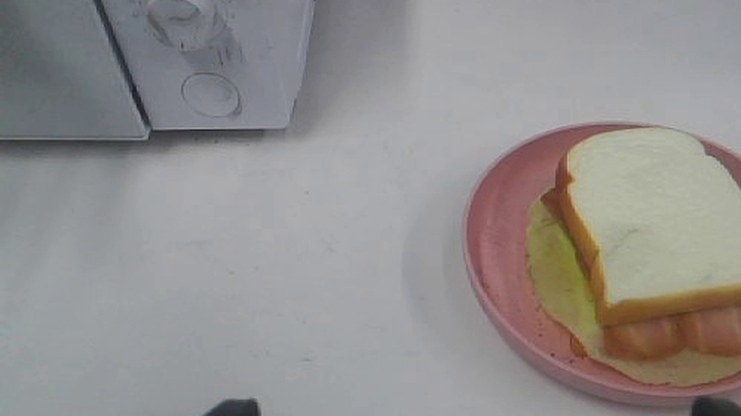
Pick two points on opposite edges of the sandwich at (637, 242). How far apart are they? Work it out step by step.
True size ~ 15.9 cm
Opposite edges: (572, 149), (730, 373)
Size in pixels = sqrt((730 - 572)**2 + (373 - 149)**2) = 274 px
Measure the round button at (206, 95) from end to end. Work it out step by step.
True size ~ 3.6 cm
Opposite edges: (183, 95), (239, 95)
Size in pixels = 239 - 183 = 56 px
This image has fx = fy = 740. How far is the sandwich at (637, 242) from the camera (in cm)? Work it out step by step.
Depth = focal length * true size / size in pixels = 740 * 15.9 / 274 = 42.9 cm
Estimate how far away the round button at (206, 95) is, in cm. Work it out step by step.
Depth = focal length * true size / size in pixels = 740 * 3.6 / 56 = 47.6 cm
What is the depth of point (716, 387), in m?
0.386
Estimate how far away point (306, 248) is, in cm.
46.4
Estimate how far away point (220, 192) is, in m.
0.494
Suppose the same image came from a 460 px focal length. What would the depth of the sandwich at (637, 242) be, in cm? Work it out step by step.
Depth = focal length * true size / size in pixels = 460 * 15.9 / 274 = 26.7 cm
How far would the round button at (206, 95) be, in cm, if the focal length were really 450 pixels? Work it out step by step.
Depth = focal length * true size / size in pixels = 450 * 3.6 / 56 = 28.9 cm
